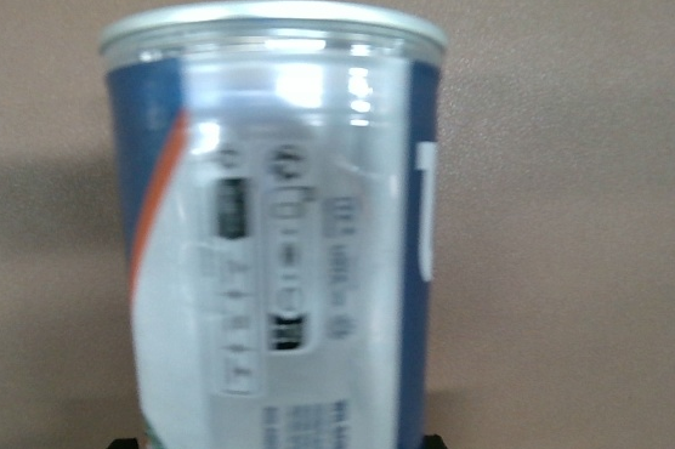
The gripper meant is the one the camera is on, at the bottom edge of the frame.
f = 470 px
### Give the straight-line distance between the tennis can seen at (284, 296) and the tool tip.
[A] 20 centimetres
[B] 5 centimetres
[C] 10 centimetres
[C]

